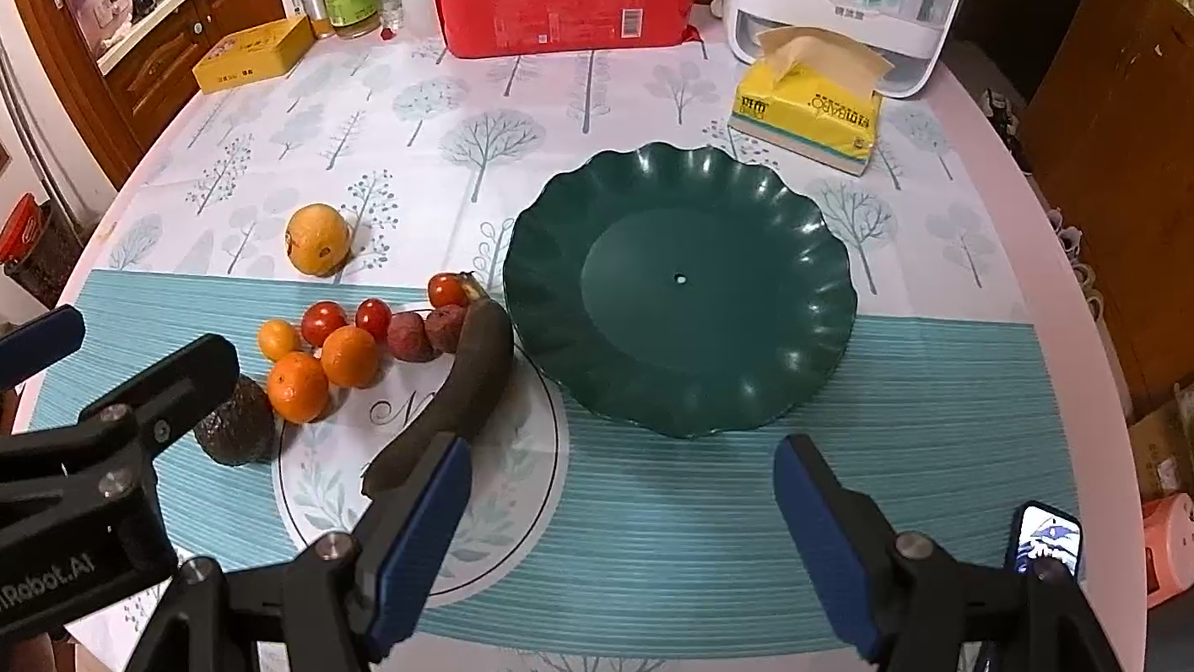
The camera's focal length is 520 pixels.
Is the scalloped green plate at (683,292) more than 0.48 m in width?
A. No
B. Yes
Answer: A
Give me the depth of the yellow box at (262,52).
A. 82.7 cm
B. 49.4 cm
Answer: B
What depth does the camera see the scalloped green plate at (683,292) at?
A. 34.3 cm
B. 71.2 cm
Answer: A
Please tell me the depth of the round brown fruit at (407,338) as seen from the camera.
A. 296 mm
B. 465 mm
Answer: A
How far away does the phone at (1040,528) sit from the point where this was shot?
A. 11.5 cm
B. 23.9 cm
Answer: B
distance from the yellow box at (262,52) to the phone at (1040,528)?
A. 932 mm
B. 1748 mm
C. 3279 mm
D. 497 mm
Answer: A
